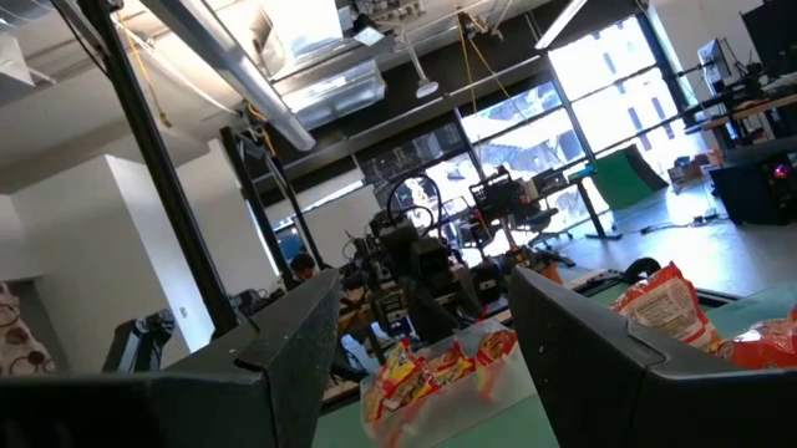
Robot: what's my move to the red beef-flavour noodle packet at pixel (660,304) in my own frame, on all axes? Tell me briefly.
247 mm right, 156 mm down and 246 mm forward in the hand's frame.

